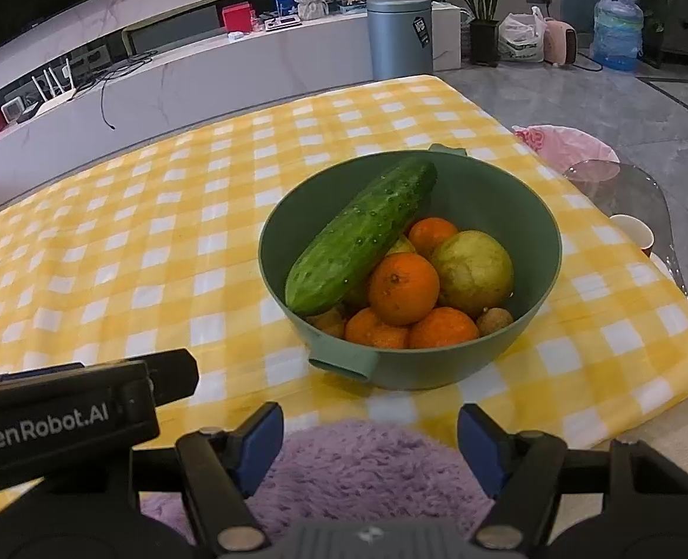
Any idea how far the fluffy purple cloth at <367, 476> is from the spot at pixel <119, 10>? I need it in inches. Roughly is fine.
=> ~82 in
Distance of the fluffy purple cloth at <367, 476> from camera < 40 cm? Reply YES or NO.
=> YES
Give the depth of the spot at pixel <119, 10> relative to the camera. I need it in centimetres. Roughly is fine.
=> It's 148 cm away.
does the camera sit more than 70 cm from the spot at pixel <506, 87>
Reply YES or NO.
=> YES
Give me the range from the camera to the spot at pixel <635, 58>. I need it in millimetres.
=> It's roughly 1784 mm from the lens.
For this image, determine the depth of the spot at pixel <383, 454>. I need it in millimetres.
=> I'd say 167 mm.
